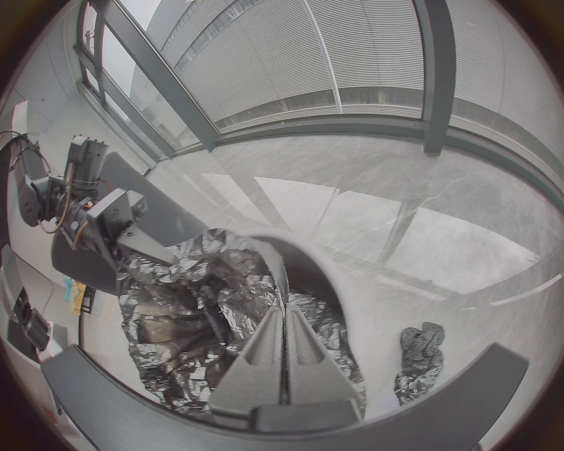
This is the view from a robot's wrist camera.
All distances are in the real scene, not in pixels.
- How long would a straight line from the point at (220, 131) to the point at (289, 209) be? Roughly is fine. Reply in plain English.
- 114 centimeters or so.
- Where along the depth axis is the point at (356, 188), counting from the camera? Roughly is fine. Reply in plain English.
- Its depth is about 43 centimeters.
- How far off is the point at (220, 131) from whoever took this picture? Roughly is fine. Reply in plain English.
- Close to 114 centimeters.
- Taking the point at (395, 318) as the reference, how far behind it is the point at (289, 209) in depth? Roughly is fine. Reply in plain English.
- About 26 centimeters further away.
